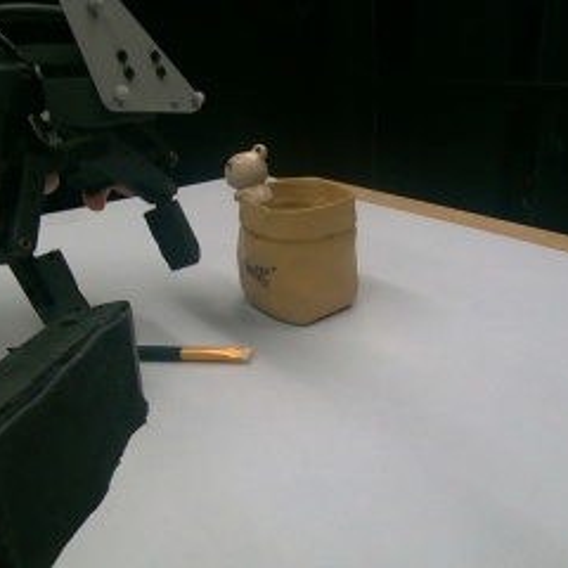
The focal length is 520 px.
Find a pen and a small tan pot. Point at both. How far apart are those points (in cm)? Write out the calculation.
Pen: pixel (157, 353), depth: about 29.2 cm
Small tan pot: pixel (297, 230), depth: about 30.1 cm
Difference in the image plane: about 10.6 cm
Depth difference = 30.1 - 29.2 = 0.9 cm
Straight-line distance = sqrt(difference in the image plane^2 + depth difference^2) = sqrt(10.6^2 + 0.9^2) = 10.6 cm
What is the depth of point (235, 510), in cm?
19.6
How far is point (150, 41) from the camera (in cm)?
24.1
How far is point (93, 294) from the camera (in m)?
0.38
